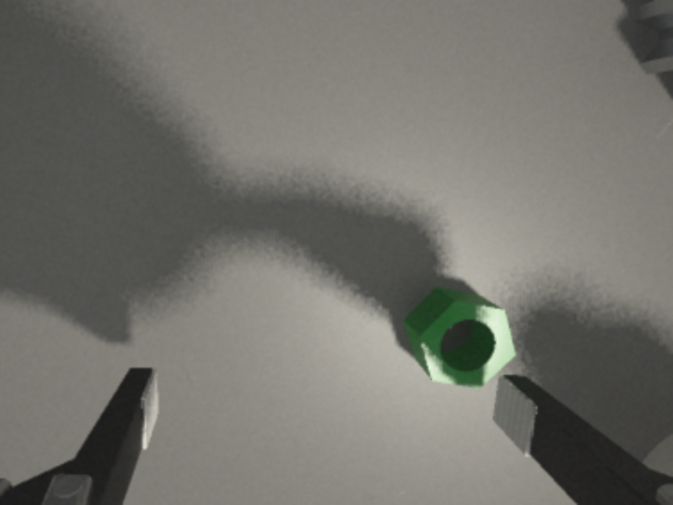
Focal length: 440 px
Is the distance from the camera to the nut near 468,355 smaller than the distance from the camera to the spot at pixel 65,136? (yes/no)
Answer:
no
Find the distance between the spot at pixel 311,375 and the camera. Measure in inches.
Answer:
5.9 inches
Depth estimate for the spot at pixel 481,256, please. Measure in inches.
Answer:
6.0 inches
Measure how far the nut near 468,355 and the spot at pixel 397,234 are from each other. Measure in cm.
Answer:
4.5 centimetres
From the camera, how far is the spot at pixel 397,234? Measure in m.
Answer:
0.145 metres
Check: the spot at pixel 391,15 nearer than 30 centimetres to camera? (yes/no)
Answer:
yes
